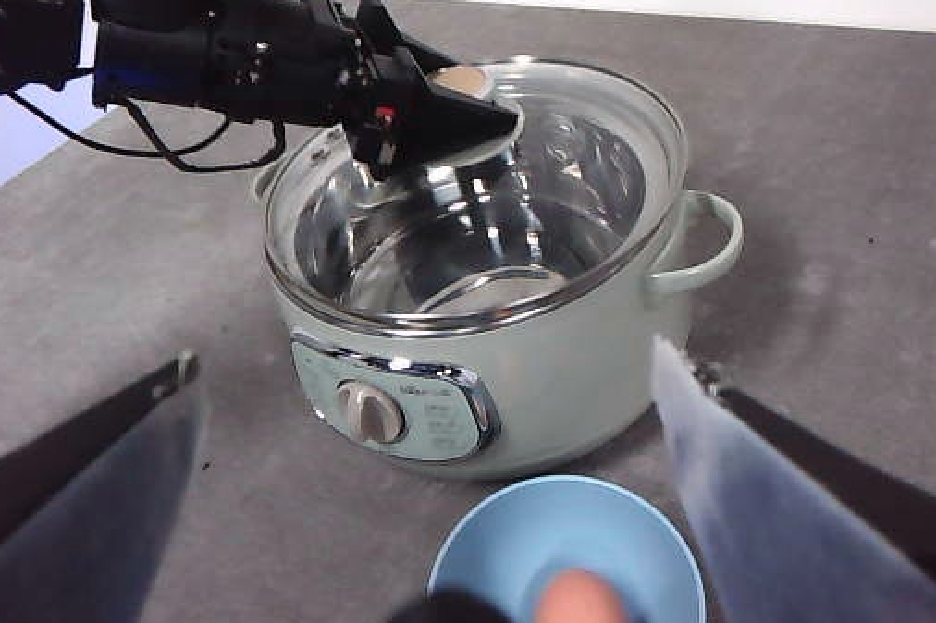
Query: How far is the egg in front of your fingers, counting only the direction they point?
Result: Approximately 16.4 cm.
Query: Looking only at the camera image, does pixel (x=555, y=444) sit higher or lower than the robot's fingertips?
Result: In the camera image, pixel (x=555, y=444) appears lower than the robot's fingertips.
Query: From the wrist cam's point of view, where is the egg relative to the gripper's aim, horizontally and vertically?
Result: Needs 6.4 cm right and 22.6 cm down to point at the egg.
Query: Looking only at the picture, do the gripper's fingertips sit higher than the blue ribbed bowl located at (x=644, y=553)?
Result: Yes.
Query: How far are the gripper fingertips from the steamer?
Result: The gap is 28.8 cm.
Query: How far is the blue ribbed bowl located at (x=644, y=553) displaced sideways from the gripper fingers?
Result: Estimate: 9.9 cm right.
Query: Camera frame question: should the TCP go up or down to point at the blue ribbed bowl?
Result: Should be down.
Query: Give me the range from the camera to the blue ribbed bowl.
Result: Roughly 39.5 cm.
